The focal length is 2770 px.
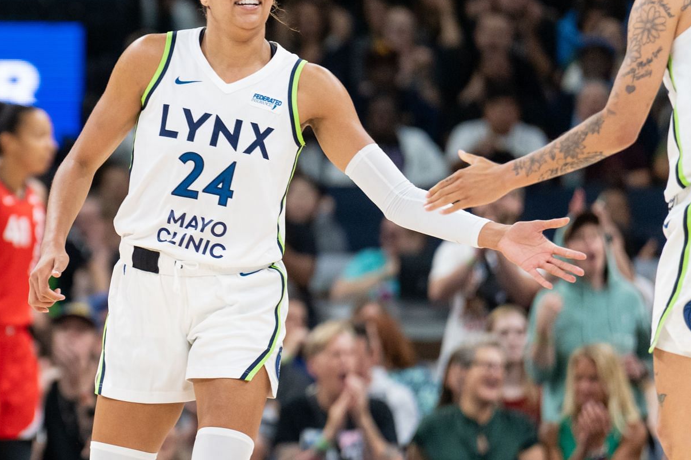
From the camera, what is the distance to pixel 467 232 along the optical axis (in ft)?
26.4

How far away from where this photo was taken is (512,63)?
19403mm

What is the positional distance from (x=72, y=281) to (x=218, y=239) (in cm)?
946

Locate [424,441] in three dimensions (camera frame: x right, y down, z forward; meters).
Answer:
(0.39, 1.04, 13.69)

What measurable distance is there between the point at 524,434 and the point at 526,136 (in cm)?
489

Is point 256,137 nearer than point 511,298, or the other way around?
point 256,137

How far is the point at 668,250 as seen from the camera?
7.70 m

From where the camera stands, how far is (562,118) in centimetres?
1875

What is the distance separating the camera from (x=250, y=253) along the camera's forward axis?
794 cm

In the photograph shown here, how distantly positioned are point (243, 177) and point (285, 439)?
6.07 m

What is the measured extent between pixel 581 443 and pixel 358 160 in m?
5.47

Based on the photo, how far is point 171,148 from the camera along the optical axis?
7916 millimetres

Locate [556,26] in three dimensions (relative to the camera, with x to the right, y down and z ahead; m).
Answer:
(1.54, -1.49, 20.23)

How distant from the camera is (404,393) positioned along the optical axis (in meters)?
14.8

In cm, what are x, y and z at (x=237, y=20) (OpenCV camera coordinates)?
(-32, -61, 812)

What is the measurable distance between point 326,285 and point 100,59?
236 centimetres

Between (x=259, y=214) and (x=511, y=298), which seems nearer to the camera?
(x=259, y=214)

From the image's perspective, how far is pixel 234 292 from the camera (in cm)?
786

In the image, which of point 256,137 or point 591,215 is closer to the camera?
point 256,137

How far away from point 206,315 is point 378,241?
10496 mm

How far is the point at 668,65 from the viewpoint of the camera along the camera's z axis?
7.84 meters

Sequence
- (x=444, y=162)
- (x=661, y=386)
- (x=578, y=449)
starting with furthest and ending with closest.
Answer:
(x=444, y=162)
(x=578, y=449)
(x=661, y=386)

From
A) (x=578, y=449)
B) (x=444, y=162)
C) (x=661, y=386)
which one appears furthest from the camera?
(x=444, y=162)
